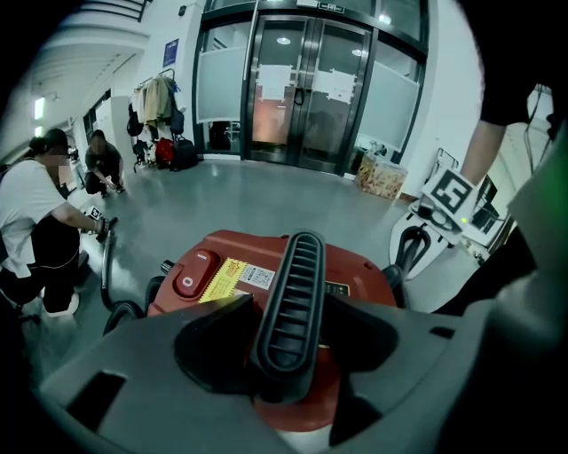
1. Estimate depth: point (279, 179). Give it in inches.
The camera is 62.7 in from point (279, 179).
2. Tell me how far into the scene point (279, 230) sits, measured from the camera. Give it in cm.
It's 88.9 cm away.
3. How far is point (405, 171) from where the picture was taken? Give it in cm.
145.1 cm, roughly.
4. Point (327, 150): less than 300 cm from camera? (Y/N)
Y
